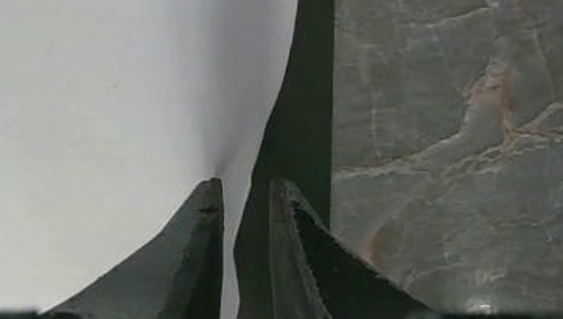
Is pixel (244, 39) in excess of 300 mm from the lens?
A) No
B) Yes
A) No
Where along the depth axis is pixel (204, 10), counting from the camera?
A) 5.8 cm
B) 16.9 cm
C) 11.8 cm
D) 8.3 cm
B) 16.9 cm
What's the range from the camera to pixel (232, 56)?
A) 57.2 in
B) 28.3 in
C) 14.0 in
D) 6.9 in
D) 6.9 in
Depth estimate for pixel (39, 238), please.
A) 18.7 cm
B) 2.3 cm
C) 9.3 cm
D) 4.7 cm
A) 18.7 cm
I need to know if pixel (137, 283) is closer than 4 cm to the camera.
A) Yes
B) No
B) No
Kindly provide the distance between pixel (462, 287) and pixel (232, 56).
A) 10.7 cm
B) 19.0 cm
A) 10.7 cm
